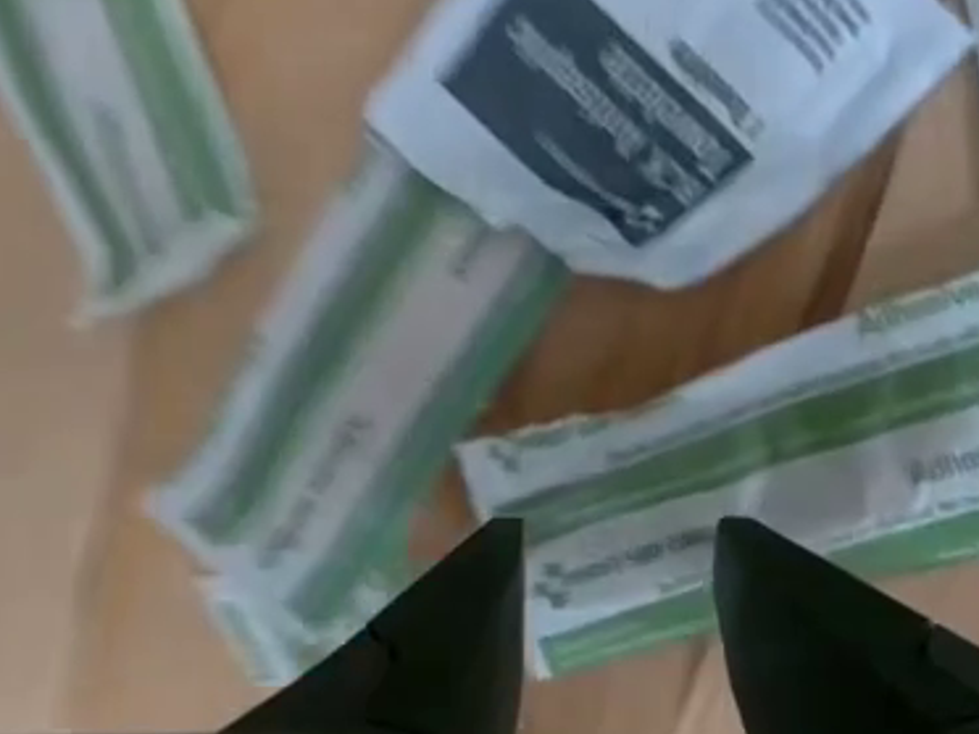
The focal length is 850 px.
Q: Does nudging the green strip near (848,466) on its left side, as the camera sees it, move it farther or closer, relative to the dark-marked sachet near (667,90)?
A: Farther
Q: Reading the photo as a north-up map, which of the green strip near (848,466) or the dark-marked sachet near (667,90) would you reach first when walking in from its southern edge?
A: The green strip
Q: If this photo were flipped left to right, would the green strip near (848,466) appear to the left or right of the dark-marked sachet near (667,90)?
A: Left
Q: A horizontal line sweeps down the photo from the top edge. Which of the dark-marked sachet near (667,90) or the green strip near (848,466) does it touch first?
A: The dark-marked sachet
